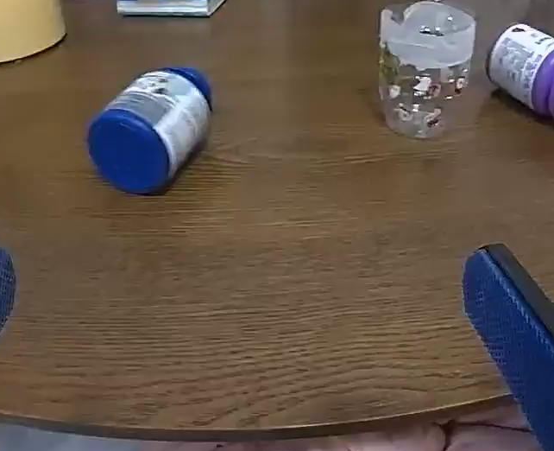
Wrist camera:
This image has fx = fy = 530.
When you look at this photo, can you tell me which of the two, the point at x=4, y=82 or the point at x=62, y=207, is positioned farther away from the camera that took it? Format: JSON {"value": "point at x=4, y=82"}
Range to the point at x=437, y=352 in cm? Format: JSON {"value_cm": 25.3}
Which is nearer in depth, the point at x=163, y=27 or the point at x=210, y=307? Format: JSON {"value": "point at x=210, y=307"}
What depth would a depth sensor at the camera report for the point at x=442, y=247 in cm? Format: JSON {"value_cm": 30.9}
